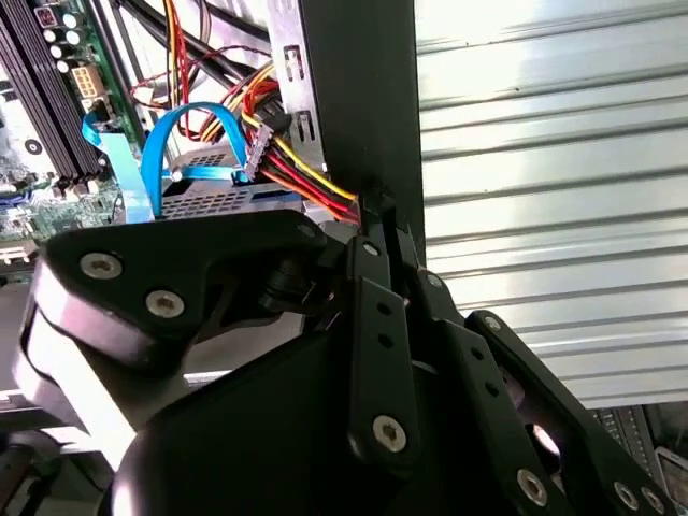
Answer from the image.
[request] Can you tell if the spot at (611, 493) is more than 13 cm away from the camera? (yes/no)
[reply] no
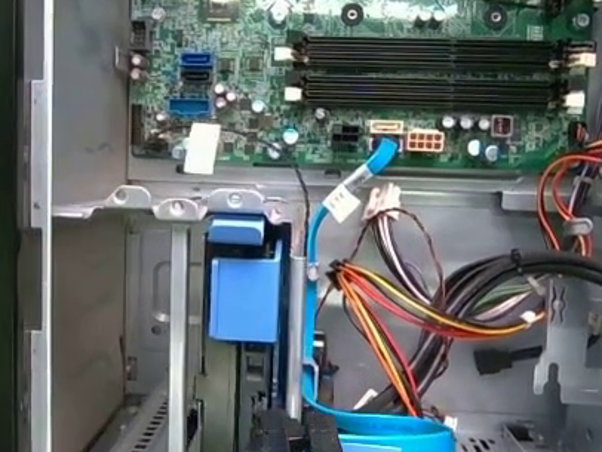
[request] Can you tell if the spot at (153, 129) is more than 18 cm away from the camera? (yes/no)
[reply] yes
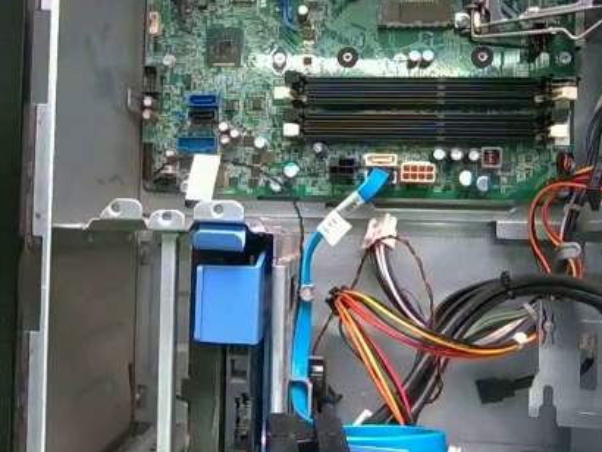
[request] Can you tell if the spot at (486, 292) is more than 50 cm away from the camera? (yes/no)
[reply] no
